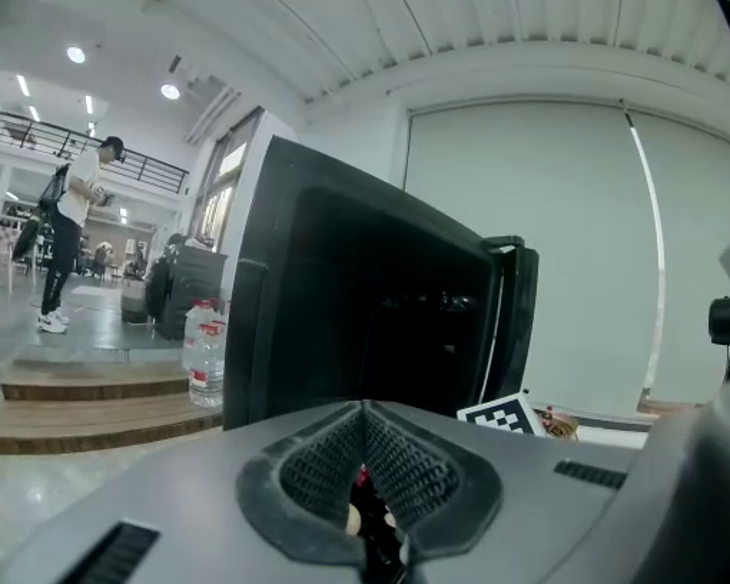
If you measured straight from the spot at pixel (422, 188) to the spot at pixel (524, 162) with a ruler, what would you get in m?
0.81

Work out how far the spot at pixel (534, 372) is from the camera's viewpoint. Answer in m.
1.13

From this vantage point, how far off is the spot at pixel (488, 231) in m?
1.37

